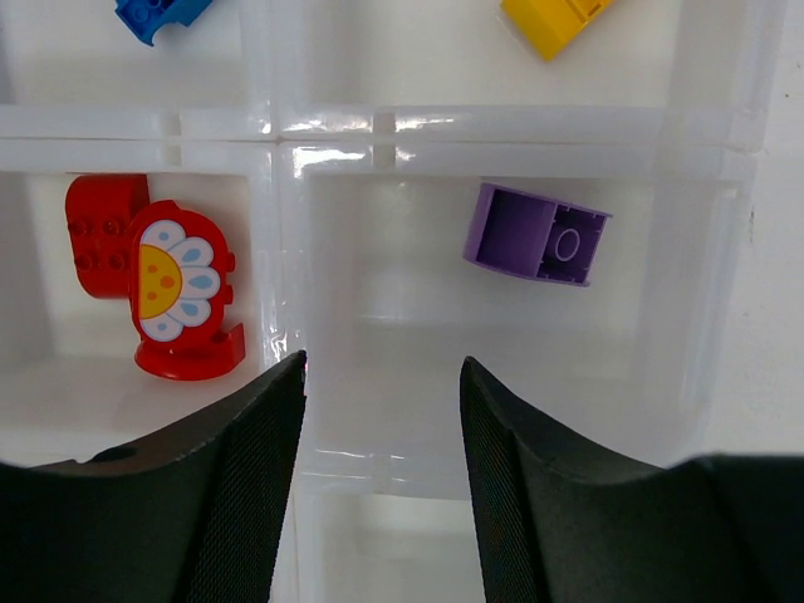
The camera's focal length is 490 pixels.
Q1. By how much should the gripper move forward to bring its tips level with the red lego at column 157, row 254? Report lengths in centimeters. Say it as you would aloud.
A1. Six centimetres.

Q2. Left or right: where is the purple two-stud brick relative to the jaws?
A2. Right.

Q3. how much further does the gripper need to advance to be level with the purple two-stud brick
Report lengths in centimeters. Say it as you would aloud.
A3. Six centimetres.

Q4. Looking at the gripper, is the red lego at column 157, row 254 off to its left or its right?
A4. Left.

